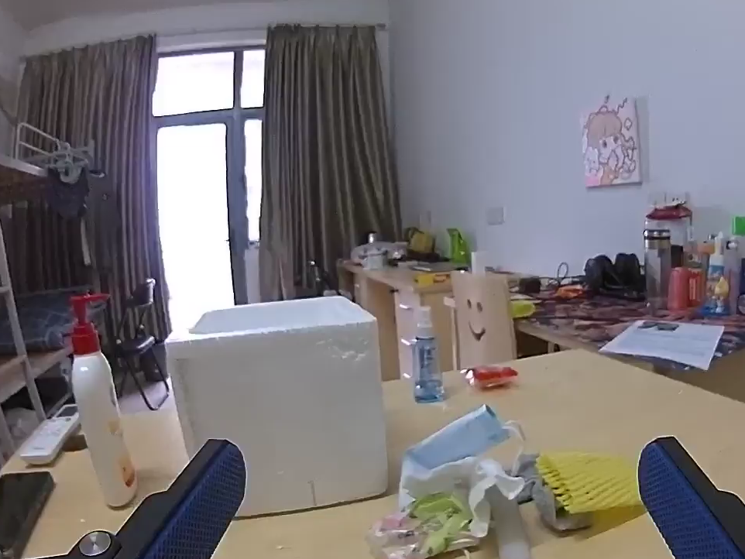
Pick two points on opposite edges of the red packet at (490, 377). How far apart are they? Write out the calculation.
Actual size ≈ 6.9 cm
Opposite edges: (469, 379), (517, 376)
Size in pixels = √((517 − 469)² + (379 − 376)²) = 48 px
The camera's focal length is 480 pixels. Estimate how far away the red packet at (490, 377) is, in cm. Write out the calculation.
Distance = focal length × actual size / size in pixels = 480 × 6.9 / 48 = 69.0 cm
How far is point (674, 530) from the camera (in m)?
0.09
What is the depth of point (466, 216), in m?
2.77
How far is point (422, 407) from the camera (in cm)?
62.5
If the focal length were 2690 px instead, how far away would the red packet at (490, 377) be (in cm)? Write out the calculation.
Distance = focal length × actual size / size in pixels = 2690 × 6.9 / 48 = 386.7 cm
